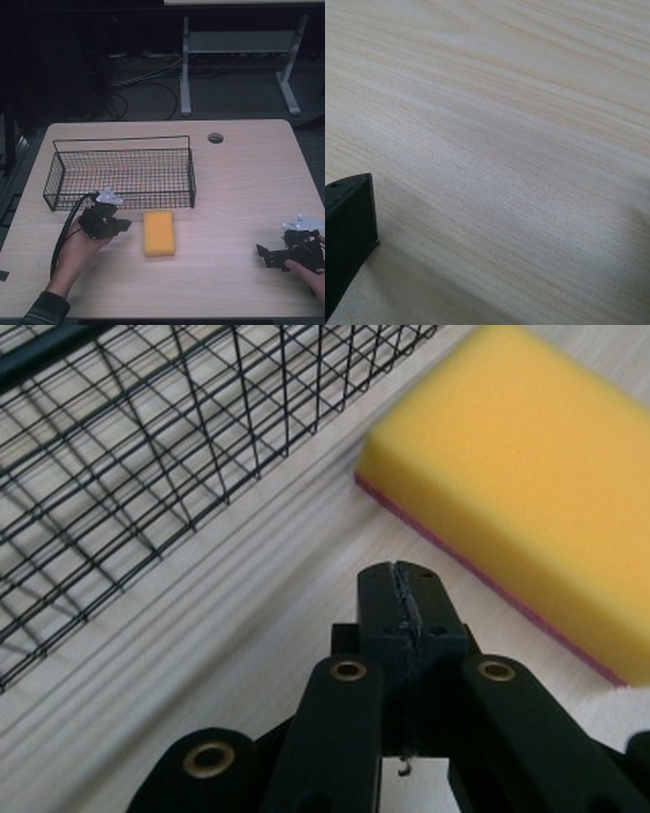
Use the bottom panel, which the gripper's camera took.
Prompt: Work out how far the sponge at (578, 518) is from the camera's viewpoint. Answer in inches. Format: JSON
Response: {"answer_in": 4.6}

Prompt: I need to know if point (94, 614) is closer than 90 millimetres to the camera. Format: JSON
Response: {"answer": false}

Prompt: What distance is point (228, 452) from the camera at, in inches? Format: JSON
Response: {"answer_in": 6.0}

